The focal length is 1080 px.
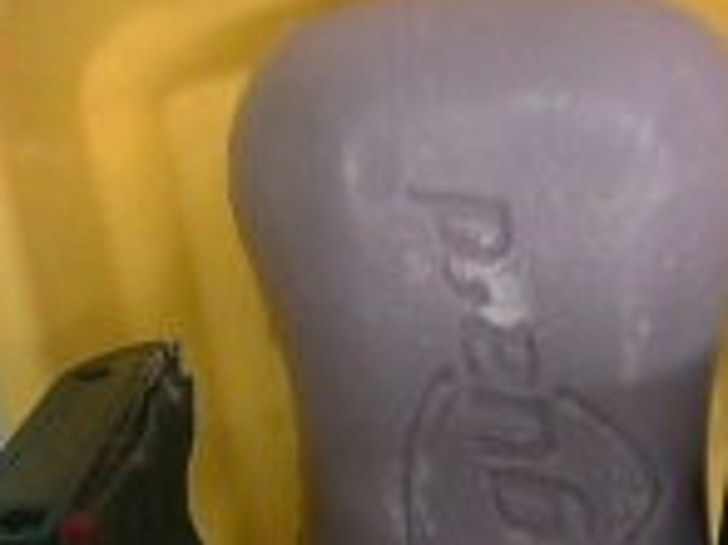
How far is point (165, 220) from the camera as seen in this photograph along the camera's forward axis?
122 mm

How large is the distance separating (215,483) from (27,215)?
3.9 centimetres

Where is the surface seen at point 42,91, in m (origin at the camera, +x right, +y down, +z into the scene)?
(-0.032, -0.018, 0.108)

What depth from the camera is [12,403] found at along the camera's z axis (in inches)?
3.78

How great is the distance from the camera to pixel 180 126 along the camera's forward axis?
123 millimetres

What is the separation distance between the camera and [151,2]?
0.373ft

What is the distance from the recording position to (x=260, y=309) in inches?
4.94

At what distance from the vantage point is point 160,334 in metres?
0.120

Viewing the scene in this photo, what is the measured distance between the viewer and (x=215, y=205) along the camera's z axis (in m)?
0.125

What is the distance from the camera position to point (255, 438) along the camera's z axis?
0.126 m

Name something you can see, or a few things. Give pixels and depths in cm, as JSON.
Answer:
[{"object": "yellow dish", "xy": [56, 71], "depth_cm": 11.0}]

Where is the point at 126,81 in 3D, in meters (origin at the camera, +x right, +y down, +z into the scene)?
(-0.026, -0.020, 0.119)
